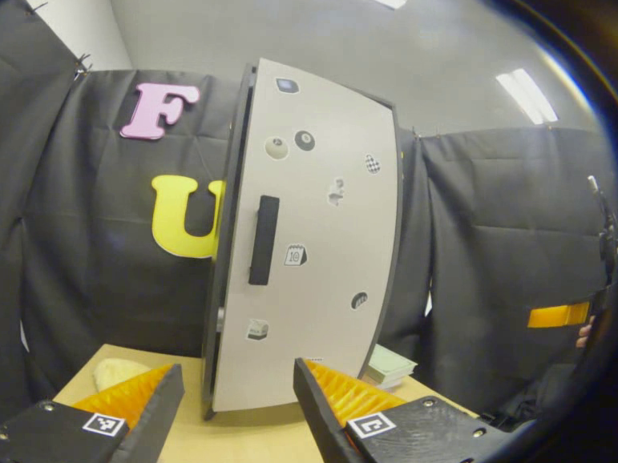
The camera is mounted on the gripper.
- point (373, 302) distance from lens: 55.4 cm
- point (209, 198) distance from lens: 84.9 cm
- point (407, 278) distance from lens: 119.6 cm
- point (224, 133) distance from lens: 92.4 cm
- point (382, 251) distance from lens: 56.0 cm
